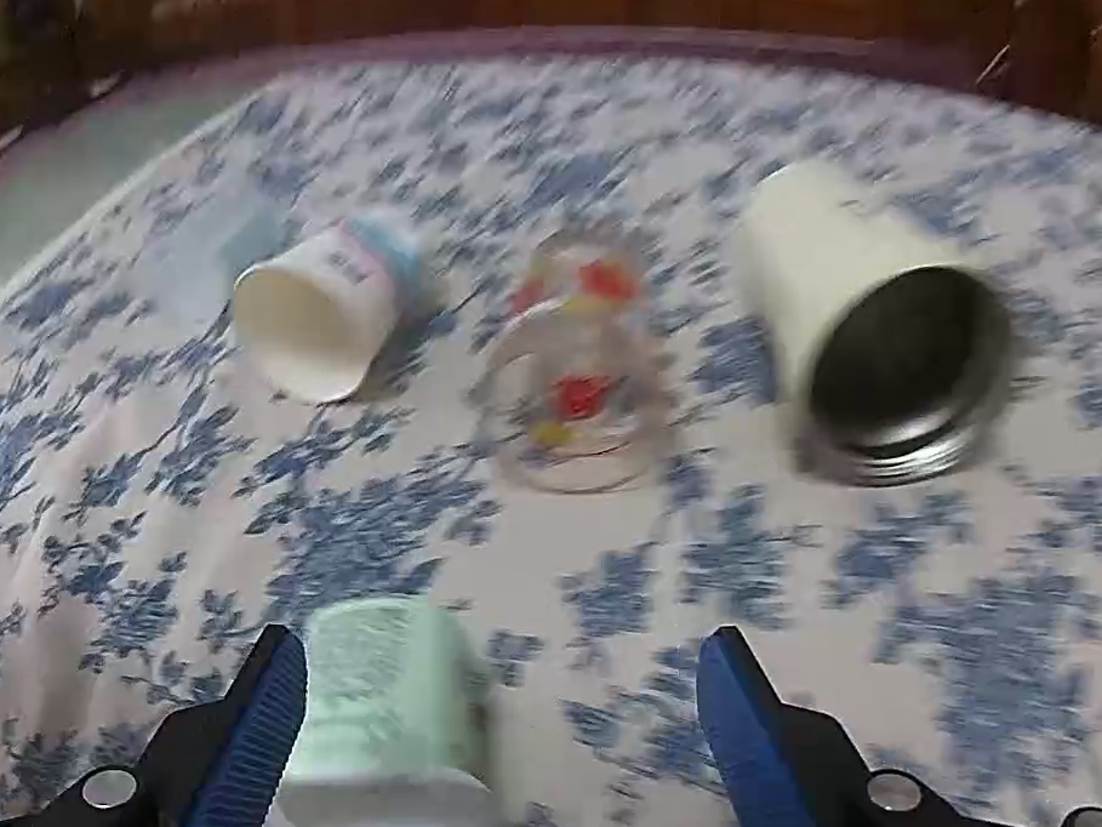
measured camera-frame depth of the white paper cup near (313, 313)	30.9 cm
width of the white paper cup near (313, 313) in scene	9.1 cm
